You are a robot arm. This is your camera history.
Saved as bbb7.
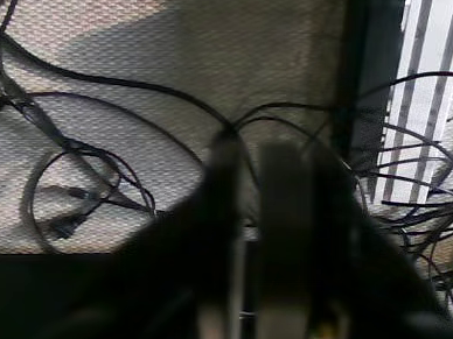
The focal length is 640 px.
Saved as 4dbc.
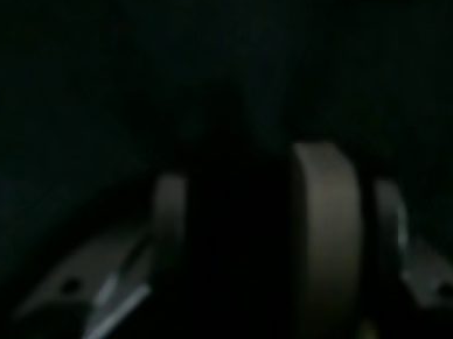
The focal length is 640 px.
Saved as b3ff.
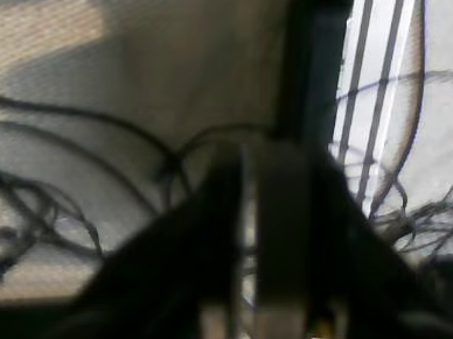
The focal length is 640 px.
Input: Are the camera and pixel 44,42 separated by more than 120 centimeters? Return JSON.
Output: {"result": false}
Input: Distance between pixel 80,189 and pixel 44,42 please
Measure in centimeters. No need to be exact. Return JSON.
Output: {"result_cm": 16}
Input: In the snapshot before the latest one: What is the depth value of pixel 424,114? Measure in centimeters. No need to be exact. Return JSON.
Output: {"result_cm": 13}
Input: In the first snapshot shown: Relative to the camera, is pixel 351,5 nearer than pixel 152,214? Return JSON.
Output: {"result": true}
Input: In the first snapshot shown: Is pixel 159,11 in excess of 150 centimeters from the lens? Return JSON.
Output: {"result": false}
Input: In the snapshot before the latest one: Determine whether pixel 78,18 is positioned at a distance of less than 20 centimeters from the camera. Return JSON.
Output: {"result": true}
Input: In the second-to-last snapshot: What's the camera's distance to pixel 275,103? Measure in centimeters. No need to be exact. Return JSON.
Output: {"result_cm": 12}
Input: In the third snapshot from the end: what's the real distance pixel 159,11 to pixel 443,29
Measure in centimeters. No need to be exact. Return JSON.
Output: {"result_cm": 27}
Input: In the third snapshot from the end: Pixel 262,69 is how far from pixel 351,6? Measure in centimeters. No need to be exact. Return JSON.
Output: {"result_cm": 11}
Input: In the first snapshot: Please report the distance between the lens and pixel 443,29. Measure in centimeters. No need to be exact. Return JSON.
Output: {"result_cm": 59}
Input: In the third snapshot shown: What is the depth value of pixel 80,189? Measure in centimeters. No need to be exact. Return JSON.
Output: {"result_cm": 71}
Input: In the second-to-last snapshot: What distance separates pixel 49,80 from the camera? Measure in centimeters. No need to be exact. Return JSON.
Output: {"result_cm": 12}
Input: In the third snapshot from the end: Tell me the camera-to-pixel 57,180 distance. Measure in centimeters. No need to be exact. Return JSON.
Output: {"result_cm": 75}
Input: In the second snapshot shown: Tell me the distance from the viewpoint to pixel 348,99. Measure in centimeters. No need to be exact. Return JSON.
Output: {"result_cm": 12}
